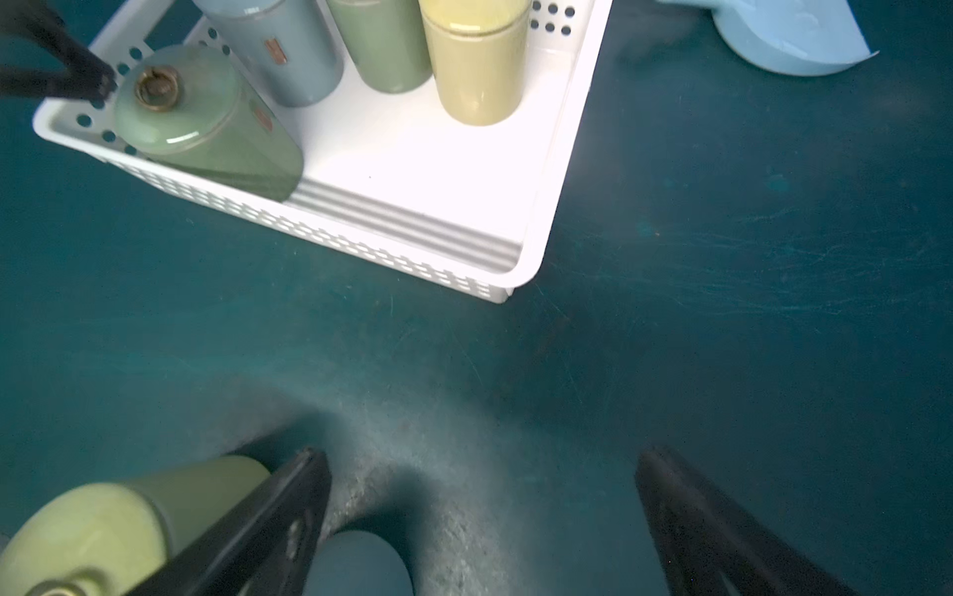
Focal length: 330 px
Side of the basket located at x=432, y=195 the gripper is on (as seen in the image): right
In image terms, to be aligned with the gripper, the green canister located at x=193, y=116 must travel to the right.
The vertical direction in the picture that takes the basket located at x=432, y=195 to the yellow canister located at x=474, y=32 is up.
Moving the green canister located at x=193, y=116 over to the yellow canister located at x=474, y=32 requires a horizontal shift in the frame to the right.
